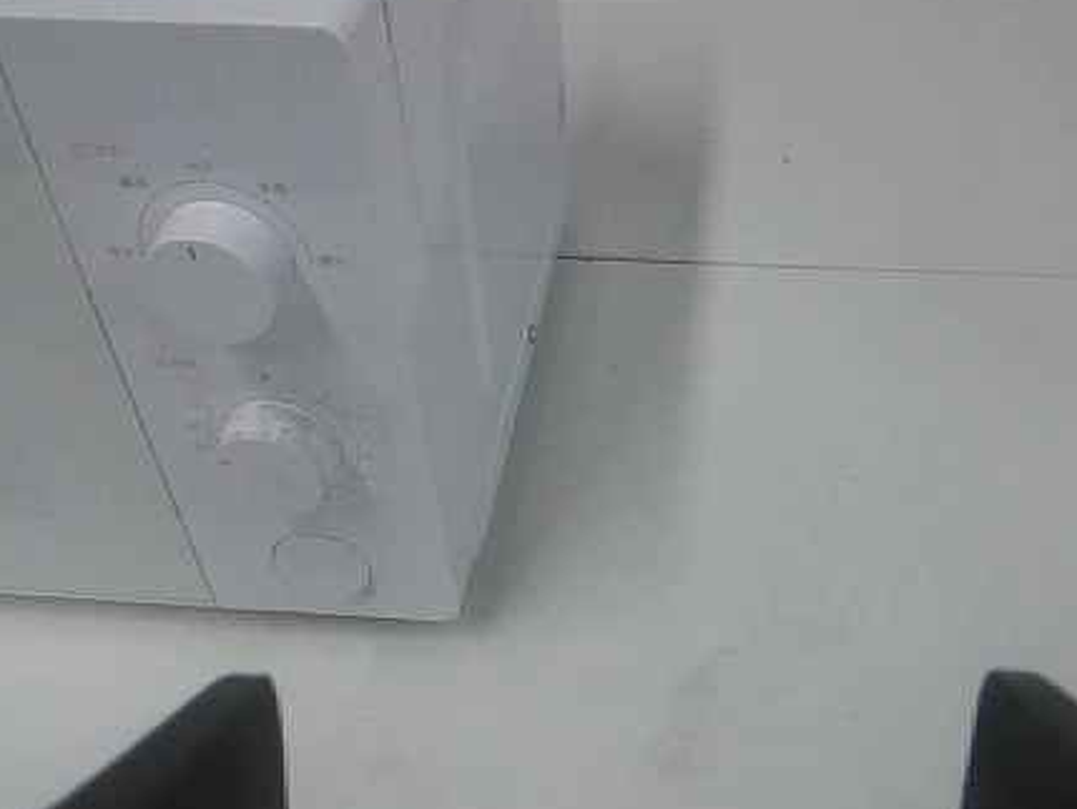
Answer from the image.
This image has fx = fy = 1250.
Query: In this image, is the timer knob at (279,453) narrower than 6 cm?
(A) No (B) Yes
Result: (B)
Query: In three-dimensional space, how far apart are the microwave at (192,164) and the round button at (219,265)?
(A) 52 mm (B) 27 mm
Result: (B)
